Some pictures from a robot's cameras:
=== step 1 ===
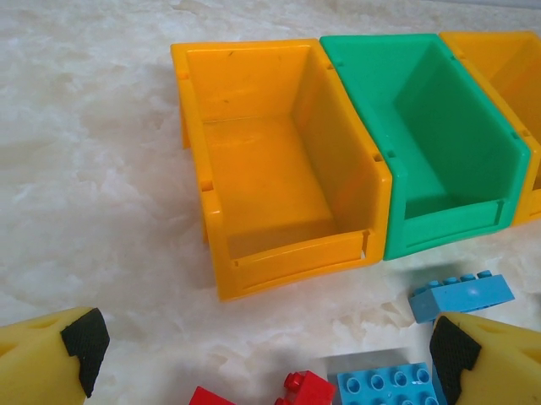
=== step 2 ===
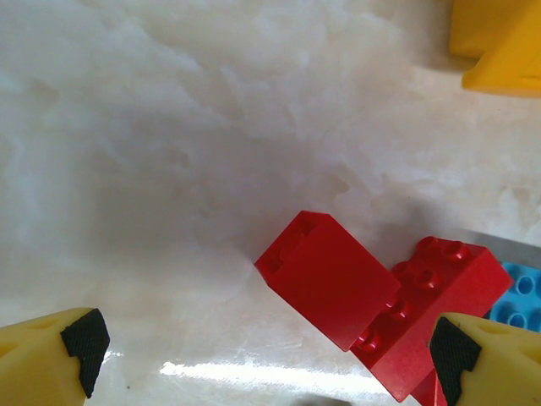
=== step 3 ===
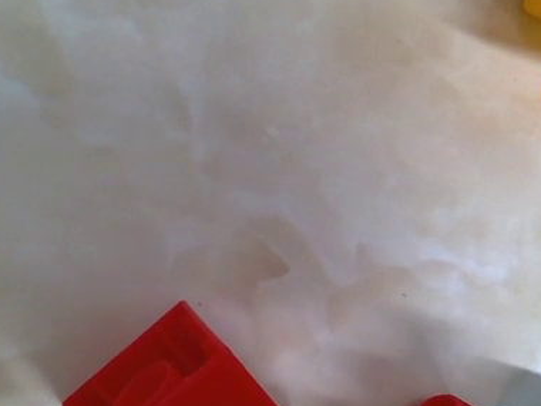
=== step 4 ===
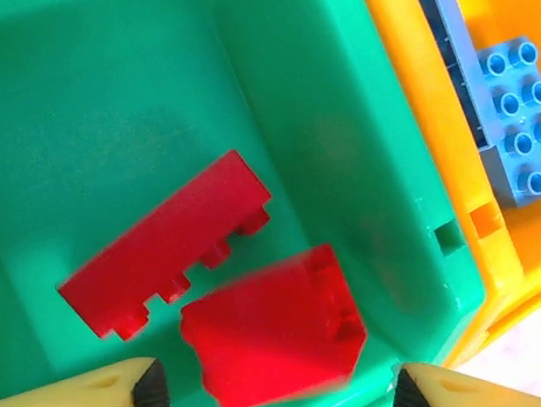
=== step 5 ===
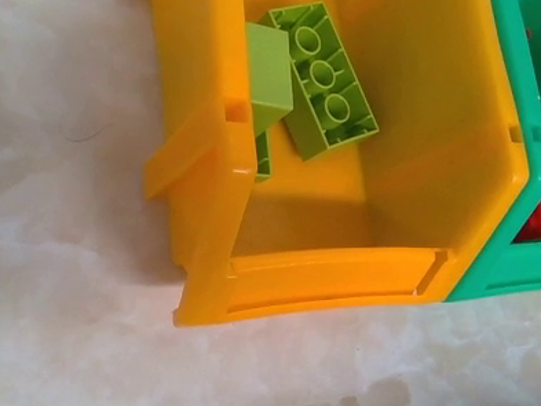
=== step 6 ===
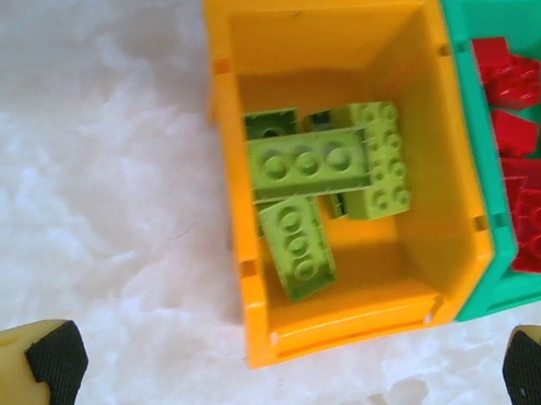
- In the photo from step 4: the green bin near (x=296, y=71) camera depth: 124 millimetres
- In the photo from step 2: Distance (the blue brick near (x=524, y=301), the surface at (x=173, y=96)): 171 millimetres
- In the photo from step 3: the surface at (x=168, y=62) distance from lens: 107 millimetres
